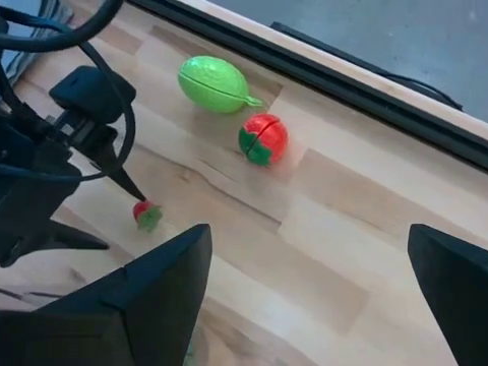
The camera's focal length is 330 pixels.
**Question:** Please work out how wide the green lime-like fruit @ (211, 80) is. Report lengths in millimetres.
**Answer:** Around 45 millimetres, I'd say.

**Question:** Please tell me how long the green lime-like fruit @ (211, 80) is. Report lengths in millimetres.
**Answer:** Roughly 79 millimetres at its longest.

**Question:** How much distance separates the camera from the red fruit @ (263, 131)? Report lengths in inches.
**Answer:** Estimated at 11.2 inches.

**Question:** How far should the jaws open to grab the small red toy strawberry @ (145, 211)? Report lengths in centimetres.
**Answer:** Approximately 2.5 centimetres.

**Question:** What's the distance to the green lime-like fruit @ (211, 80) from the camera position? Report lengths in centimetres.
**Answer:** 29.9 centimetres, roughly.

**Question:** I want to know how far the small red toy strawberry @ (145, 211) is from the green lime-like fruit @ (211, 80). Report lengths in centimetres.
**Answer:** Around 13.5 centimetres, point to point.

